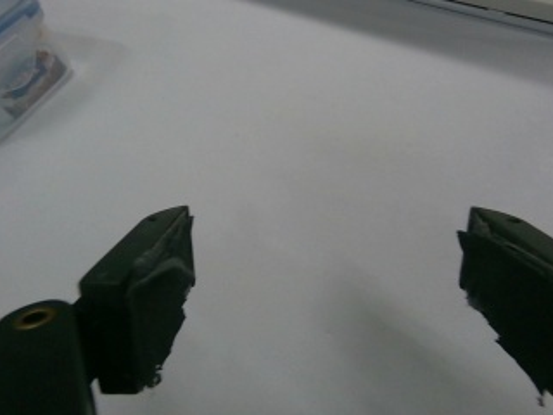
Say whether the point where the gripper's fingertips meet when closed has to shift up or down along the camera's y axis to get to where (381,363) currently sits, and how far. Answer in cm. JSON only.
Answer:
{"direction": "down", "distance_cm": 4.9}

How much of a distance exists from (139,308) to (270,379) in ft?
0.273

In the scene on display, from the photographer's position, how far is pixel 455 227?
6.04 inches

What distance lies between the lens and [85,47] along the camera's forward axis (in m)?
0.275

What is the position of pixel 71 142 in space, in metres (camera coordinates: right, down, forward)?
(-0.117, -0.037, 0.221)

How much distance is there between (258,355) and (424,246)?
0.079m

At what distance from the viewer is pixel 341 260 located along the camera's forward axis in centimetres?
15.4

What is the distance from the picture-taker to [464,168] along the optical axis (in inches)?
6.62

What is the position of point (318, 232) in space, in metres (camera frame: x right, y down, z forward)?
(0.019, 0.011, 0.163)

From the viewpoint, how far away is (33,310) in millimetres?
66

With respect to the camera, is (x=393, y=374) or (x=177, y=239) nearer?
(x=177, y=239)

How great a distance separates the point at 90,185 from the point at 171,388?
11.4 cm

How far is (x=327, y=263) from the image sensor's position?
0.155 meters

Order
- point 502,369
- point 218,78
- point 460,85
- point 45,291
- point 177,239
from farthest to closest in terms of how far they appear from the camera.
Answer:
1. point 218,78
2. point 460,85
3. point 45,291
4. point 502,369
5. point 177,239

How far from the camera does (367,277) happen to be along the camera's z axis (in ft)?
0.488

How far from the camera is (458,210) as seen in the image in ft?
0.516

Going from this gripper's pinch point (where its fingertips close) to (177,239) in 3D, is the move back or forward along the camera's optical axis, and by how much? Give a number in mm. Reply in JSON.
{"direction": "back", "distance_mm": 24}

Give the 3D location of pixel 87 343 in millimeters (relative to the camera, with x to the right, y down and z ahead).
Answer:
(-33, 24, 67)

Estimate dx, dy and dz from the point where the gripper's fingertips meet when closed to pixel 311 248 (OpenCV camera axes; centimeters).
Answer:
(0.1, 1.1, 4.8)

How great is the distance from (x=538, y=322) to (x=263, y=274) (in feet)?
0.344

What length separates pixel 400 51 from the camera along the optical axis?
0.718ft

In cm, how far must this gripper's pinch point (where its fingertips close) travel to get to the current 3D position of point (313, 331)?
5.0

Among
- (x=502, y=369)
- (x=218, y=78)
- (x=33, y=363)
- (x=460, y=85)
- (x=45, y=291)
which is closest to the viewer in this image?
(x=33, y=363)

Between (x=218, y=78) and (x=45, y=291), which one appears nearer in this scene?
(x=45, y=291)

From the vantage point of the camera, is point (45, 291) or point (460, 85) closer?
point (45, 291)

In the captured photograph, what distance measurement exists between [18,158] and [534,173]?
0.269 meters

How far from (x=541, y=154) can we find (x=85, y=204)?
22.0 centimetres
